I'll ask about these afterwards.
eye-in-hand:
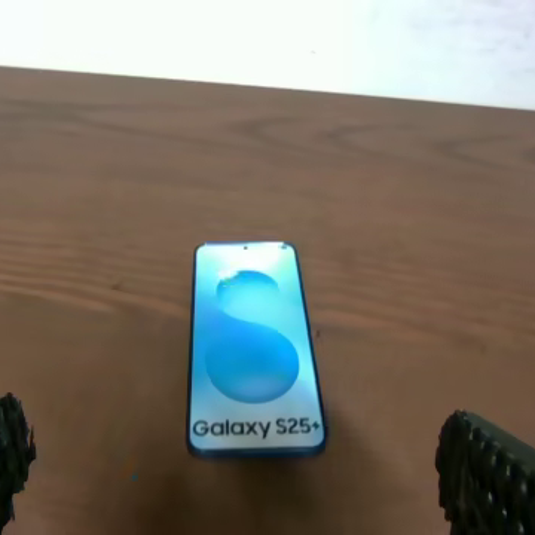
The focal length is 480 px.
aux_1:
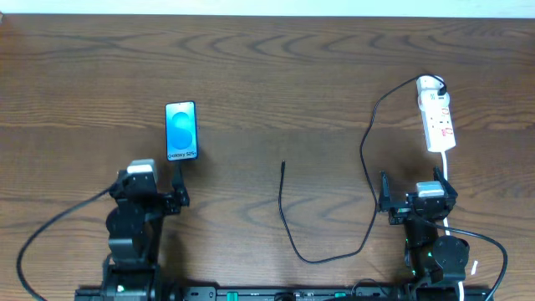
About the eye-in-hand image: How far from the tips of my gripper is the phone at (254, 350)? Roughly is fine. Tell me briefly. Distance from the fingertips to the phone at (254, 350): 8 in.
